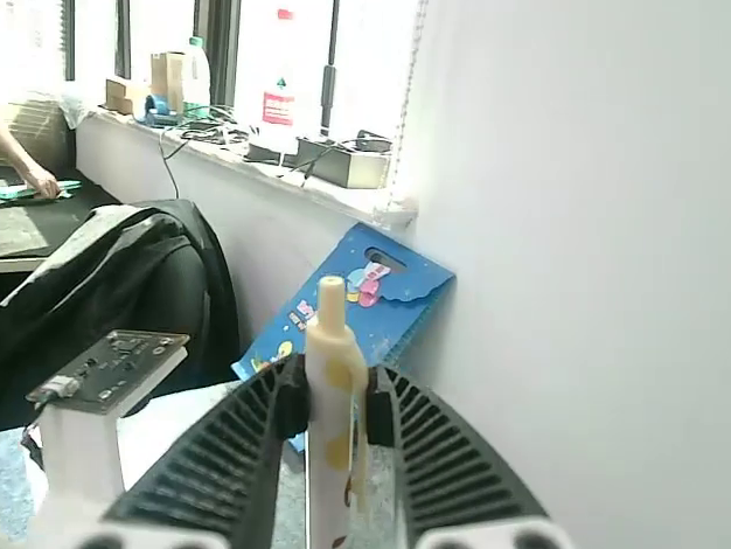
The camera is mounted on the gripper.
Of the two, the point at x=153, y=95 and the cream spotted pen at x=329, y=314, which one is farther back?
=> The point at x=153, y=95.
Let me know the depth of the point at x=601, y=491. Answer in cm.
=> 49.0 cm.
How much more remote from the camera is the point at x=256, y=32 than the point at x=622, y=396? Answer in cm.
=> 91.0 cm.
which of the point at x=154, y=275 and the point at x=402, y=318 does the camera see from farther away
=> The point at x=154, y=275.
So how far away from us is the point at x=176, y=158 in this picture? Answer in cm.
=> 121.4 cm.
